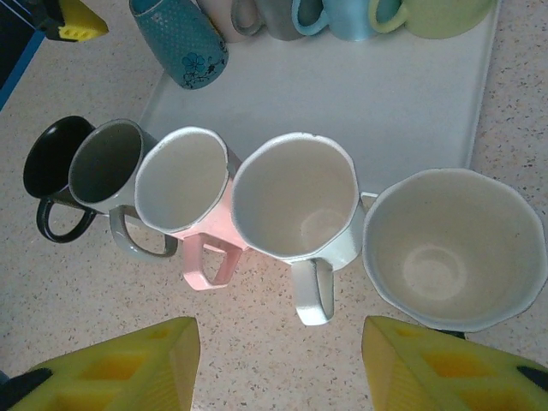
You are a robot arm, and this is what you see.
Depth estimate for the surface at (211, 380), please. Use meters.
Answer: about 0.299 meters
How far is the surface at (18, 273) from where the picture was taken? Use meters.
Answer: about 0.437 meters
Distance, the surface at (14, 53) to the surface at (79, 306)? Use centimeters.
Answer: about 56.6 centimeters
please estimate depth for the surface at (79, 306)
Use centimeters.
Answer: about 38.2 centimeters
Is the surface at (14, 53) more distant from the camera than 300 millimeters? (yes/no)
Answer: yes
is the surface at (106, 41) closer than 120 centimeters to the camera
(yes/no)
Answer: yes
